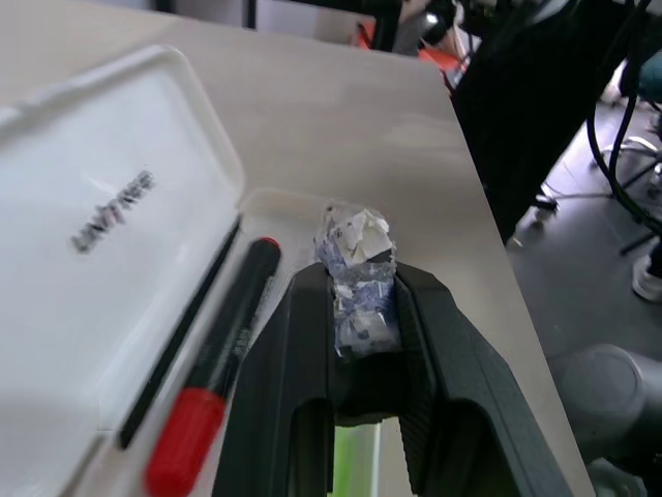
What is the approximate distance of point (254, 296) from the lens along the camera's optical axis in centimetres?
19.9

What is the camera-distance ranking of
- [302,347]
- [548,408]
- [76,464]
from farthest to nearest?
1. [548,408]
2. [76,464]
3. [302,347]

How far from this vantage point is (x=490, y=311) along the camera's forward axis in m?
0.223

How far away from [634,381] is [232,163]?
0.348 m

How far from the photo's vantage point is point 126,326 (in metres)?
0.161

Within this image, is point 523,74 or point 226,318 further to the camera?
point 523,74

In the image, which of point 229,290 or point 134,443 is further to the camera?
point 229,290

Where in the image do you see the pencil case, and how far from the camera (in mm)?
(124, 207), 167 mm

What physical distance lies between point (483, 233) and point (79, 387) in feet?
0.805

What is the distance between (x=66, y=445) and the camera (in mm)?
133

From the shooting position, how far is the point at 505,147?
2.819 feet

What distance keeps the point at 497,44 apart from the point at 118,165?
87.6cm

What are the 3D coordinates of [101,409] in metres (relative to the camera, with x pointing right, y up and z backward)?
(-0.081, -0.057, -0.144)

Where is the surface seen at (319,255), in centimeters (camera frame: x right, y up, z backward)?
(-0.3, -0.1, -9.2)

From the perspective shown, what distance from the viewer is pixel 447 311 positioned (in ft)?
0.234

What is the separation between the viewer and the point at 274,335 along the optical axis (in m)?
0.067

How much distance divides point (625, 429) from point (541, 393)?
202mm

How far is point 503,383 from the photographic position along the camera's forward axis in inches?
2.47
